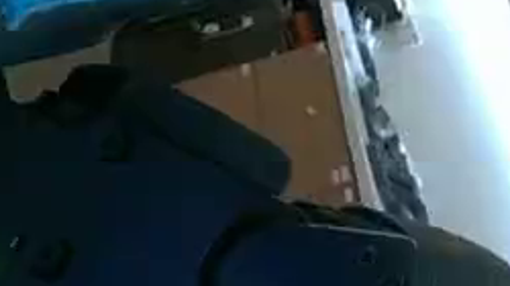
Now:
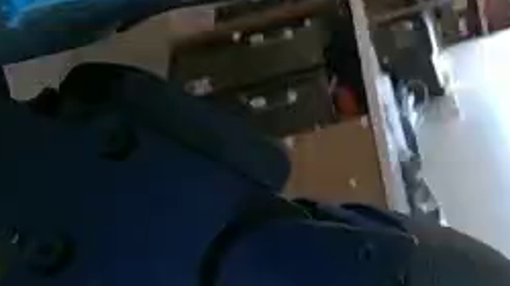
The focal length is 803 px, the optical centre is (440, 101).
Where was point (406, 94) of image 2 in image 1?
[363, 19]
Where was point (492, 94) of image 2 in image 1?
[451, 19]
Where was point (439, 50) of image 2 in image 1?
out of view
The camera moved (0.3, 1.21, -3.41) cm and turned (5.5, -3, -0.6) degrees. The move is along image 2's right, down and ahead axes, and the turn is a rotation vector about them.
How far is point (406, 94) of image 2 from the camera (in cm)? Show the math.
Match in image 1: (363, 19)
Lens distortion: small
With the camera's turn undone = (363, 19) rotated by (-5.5, 3, 0.6) degrees = (406, 96)
Disparity in y = 96 − 94 = 2 px, too small to triangulate
Depth ≈ 341.2 cm
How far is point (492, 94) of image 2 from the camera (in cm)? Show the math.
Match in image 1: (451, 19)
Lens distortion: small
With the camera's turn undone = (451, 19) rotated by (-5.5, 3, 0.6) degrees = (493, 97)
Disparity in y = 97 − 94 = 3 px, too small to triangulate
Depth ≈ 336.0 cm
